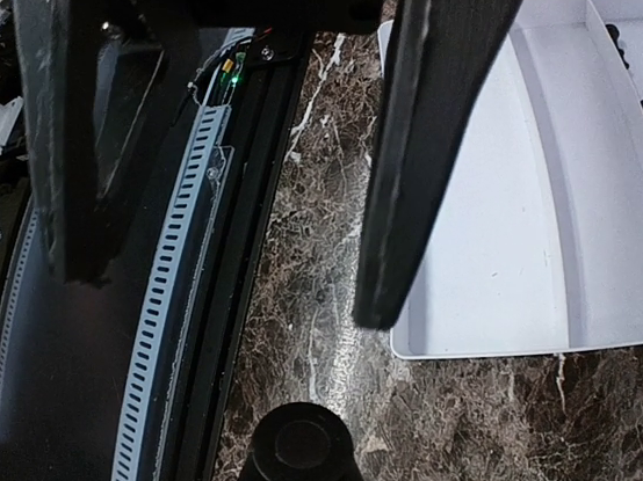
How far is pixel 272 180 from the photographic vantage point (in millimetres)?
342

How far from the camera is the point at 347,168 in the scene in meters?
0.31

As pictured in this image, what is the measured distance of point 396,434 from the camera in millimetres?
238

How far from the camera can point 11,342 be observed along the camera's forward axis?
1.572ft

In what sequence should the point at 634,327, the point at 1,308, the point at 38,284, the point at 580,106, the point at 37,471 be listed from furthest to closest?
1. the point at 1,308
2. the point at 38,284
3. the point at 37,471
4. the point at 580,106
5. the point at 634,327

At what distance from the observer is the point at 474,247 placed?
25.2 cm

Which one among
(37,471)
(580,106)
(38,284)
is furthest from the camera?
(38,284)

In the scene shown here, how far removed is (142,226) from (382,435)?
1.036 feet

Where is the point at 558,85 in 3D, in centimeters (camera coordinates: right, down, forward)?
(18.3, -11.9, 25.3)

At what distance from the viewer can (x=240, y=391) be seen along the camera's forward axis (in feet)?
0.97

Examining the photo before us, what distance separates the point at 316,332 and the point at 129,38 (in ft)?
0.78

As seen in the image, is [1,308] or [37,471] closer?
[37,471]

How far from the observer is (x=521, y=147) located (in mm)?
256

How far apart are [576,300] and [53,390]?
54.9cm

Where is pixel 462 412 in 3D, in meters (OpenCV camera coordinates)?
(0.090, 0.108, 0.226)

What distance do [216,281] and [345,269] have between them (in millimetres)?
118

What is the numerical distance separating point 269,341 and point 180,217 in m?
0.16

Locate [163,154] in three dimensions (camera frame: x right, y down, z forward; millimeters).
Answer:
(-178, -98, 419)

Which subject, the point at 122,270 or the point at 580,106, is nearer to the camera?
the point at 580,106

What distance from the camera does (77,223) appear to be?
0.06 metres

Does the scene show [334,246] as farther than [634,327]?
Yes

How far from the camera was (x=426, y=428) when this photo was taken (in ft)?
0.76

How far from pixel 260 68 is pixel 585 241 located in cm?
34.5
